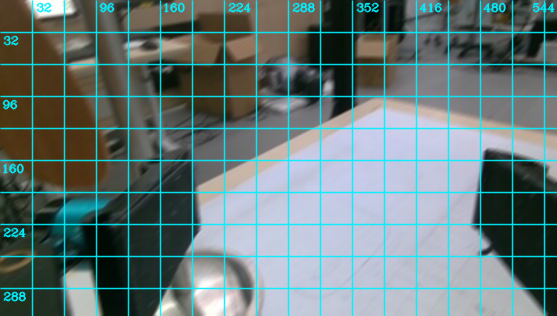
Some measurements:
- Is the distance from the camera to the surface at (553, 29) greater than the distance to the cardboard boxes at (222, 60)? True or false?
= true
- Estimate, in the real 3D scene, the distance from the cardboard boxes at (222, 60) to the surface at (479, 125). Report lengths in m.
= 1.84
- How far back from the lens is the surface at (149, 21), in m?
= 2.40
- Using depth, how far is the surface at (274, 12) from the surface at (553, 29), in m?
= 2.43
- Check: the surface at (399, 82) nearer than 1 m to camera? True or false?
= false
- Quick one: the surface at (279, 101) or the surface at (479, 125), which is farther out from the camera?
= surface at (279, 101)
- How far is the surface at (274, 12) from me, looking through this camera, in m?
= 3.13
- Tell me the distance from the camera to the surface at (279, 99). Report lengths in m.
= 2.65
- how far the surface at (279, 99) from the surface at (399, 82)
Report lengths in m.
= 1.08
